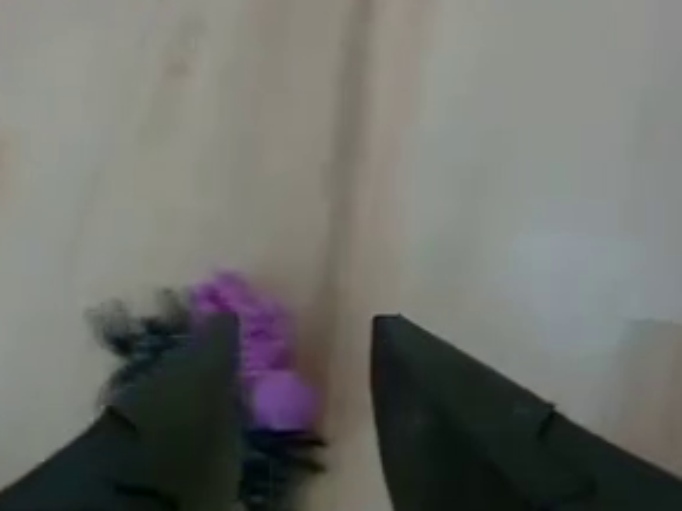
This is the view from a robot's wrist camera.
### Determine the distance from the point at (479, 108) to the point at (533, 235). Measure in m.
Close to 0.029 meters.

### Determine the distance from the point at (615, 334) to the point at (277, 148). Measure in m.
Close to 0.077 meters.

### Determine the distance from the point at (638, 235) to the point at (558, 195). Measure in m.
Close to 0.017 meters.

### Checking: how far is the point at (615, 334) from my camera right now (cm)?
It's about 15.7 centimeters away.

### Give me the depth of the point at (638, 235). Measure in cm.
Somewhere near 15.8 centimeters.

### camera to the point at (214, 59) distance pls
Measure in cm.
It's about 16.8 centimeters away.

